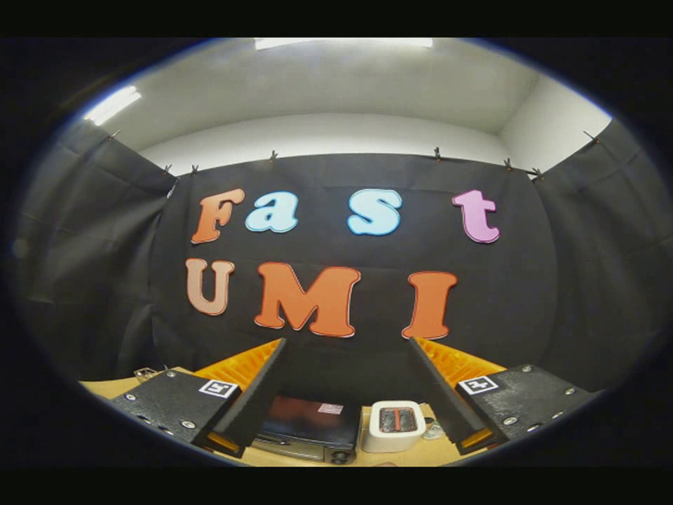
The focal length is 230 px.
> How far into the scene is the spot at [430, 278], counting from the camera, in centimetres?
Somewhere near 77.9 centimetres.
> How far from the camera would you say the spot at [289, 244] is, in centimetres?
90.7 centimetres from the camera.
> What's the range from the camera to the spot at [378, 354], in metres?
I'd estimate 0.720 metres.
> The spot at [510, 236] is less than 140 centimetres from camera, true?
Yep.
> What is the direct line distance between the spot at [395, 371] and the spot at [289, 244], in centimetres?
Looks like 68.5 centimetres.
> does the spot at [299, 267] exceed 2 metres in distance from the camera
Nope.
